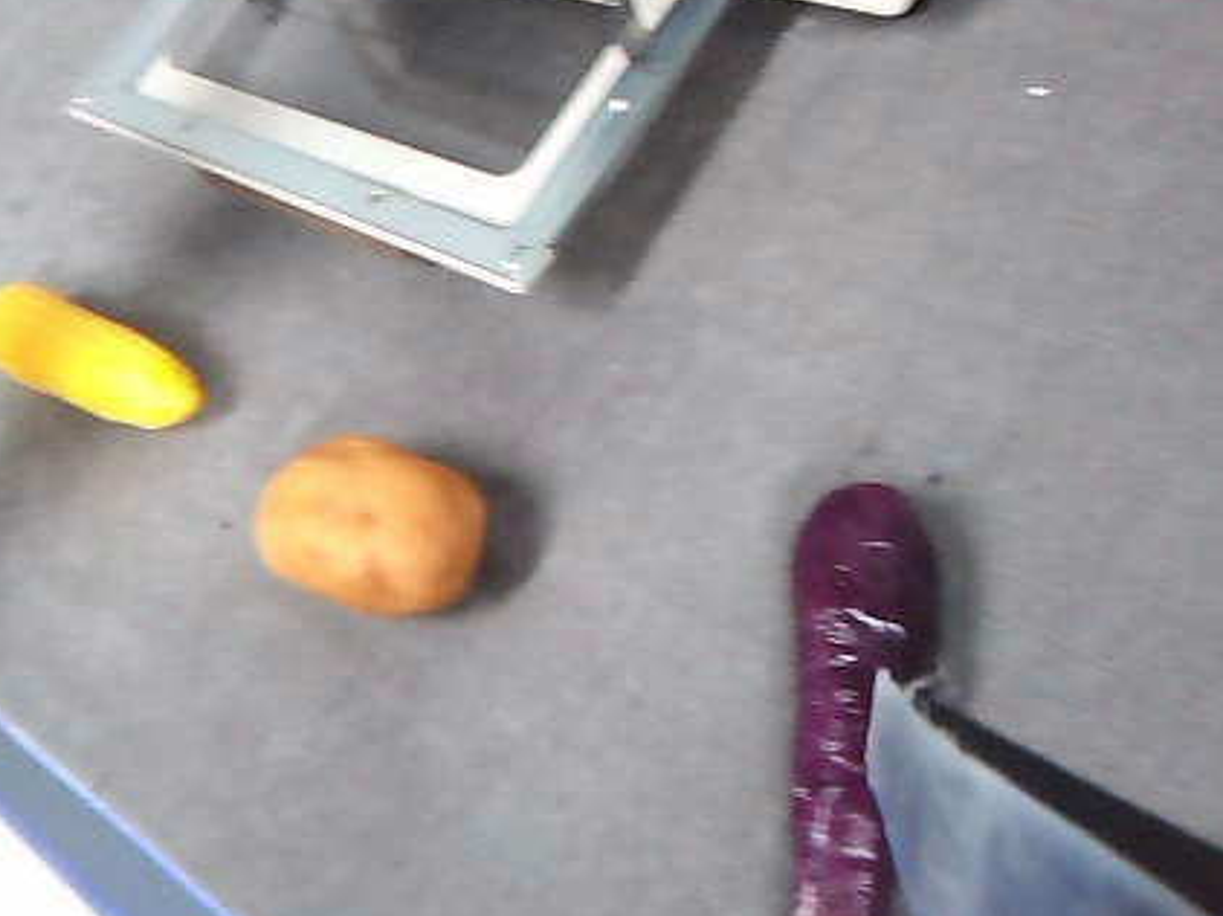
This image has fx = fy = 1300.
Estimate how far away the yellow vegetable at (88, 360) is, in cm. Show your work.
Actual size ≈ 4.0 cm
Opposite edges: (69, 402), (107, 320)
Size in pixels = √((107 − 69)² + (402 − 320)²) = 90 px
Depth = focal length × actual size / size in pixels = 1300 × 4.0 / 90 = 57.8 cm
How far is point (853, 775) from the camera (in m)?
0.375
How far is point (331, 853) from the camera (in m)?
0.471
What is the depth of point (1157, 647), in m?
0.390
